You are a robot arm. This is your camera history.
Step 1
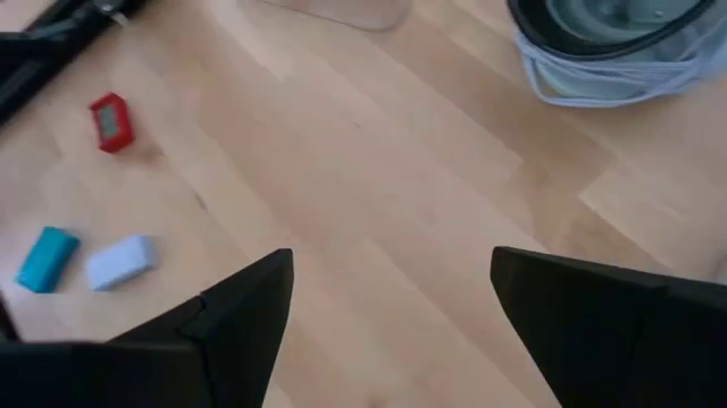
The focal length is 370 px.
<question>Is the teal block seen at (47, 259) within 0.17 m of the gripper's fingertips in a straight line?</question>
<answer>Nope</answer>
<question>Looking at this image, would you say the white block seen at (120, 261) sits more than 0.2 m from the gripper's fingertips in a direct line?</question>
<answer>Yep</answer>
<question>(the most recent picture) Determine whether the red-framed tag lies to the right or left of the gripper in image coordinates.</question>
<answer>left</answer>
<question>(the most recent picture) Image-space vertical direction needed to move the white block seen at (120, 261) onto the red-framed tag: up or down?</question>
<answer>up</answer>
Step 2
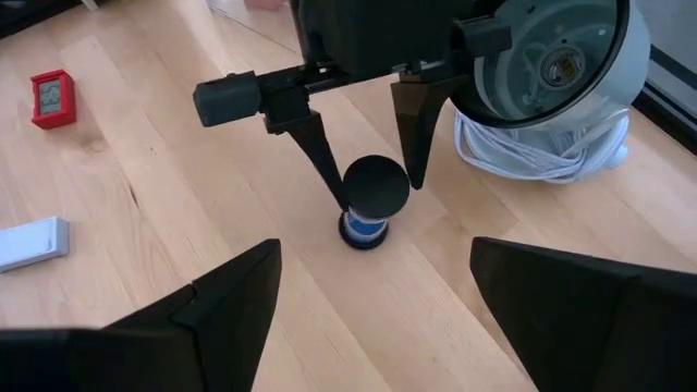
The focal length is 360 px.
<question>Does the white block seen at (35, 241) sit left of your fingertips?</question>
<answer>Yep</answer>
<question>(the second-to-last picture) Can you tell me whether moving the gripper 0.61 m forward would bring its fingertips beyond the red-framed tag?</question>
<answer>Yep</answer>
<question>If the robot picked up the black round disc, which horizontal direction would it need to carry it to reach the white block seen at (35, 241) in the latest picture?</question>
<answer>left</answer>
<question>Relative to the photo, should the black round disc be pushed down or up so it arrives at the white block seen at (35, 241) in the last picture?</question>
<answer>down</answer>
